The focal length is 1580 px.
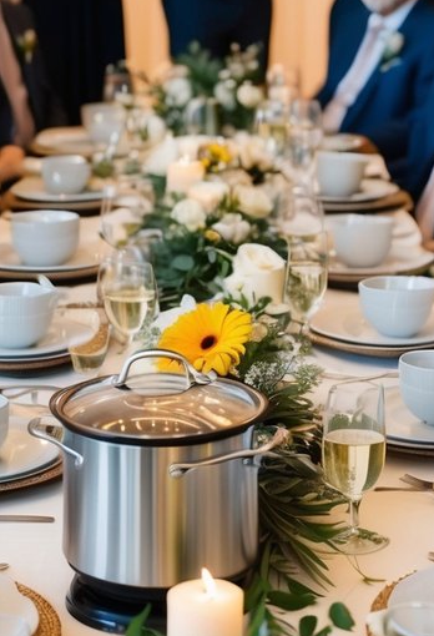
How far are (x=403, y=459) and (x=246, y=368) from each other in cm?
24

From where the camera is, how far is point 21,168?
375cm

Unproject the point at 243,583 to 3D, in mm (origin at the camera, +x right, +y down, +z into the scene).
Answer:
(23, 230, 1389)

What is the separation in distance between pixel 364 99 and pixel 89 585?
3385 mm

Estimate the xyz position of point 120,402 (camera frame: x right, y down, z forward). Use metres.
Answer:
(-0.08, 0.07, 1.37)

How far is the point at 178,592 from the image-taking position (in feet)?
3.72

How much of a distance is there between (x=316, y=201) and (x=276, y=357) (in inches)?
32.9

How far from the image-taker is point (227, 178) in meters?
2.88

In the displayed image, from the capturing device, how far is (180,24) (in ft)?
20.0

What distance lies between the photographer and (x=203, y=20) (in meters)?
6.03

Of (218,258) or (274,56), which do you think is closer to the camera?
(218,258)

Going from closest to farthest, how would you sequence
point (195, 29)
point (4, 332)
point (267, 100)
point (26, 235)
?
point (4, 332)
point (26, 235)
point (267, 100)
point (195, 29)

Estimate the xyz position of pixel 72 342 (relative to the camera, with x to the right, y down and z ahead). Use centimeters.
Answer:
(-20, 3, 216)

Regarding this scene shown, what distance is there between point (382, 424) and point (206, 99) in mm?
2298

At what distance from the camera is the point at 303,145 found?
11.0ft

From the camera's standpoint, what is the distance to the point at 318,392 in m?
2.02

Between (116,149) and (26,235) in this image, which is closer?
(26,235)

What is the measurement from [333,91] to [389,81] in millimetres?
483

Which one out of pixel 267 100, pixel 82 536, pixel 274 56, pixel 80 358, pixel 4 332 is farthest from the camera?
pixel 274 56

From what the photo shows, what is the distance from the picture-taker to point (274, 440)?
132cm

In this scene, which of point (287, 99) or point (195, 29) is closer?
point (287, 99)

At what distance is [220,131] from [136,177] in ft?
2.99

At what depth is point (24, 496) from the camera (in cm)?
169
